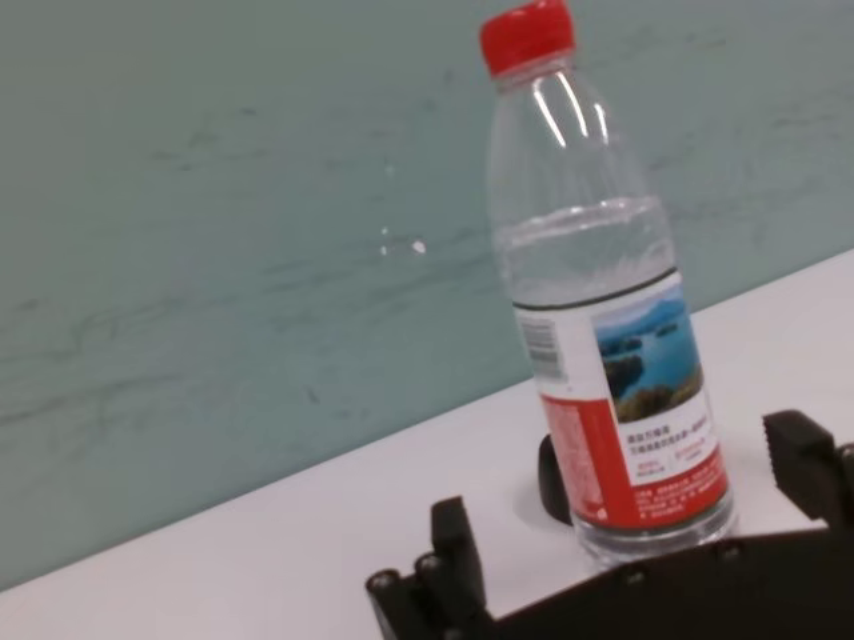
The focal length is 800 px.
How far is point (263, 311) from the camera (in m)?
0.541
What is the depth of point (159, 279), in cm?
51.4
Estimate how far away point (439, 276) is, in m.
0.585
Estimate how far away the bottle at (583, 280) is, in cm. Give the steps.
Actual size ≈ 5.9 cm
Endpoints: (511, 300), (674, 257)
Apparent size = √((674 - 511)² + (300 - 257)²) = 169 px
Distance from the camera = focal length × actual size / apparent size = 800 × 5.9 / 169 = 27.9 cm
